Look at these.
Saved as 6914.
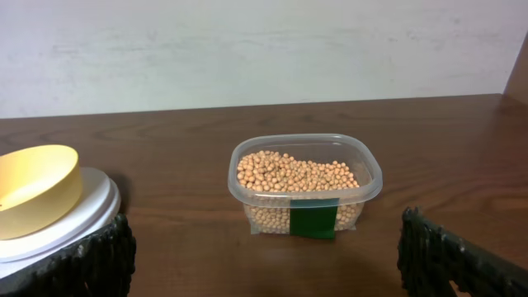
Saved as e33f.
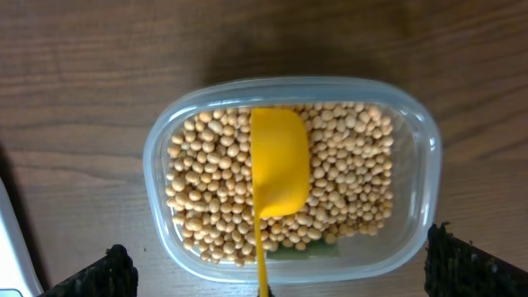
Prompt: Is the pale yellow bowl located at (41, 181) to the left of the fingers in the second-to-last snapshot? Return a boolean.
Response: true

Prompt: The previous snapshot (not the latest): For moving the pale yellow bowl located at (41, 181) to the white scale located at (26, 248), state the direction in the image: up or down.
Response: down

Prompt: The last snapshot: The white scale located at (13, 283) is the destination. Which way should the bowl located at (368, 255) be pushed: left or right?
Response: left

